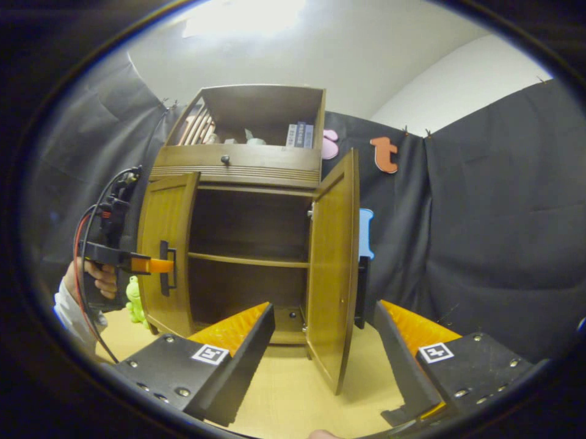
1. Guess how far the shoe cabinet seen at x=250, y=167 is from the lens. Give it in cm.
54.6 centimetres.
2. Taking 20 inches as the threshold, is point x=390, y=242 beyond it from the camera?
Yes.
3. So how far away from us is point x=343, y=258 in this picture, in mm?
277 millimetres.
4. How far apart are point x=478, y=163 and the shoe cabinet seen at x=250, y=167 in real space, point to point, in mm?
1155 millimetres.
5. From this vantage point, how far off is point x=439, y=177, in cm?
96.6 centimetres.
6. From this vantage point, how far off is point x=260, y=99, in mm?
740 millimetres.
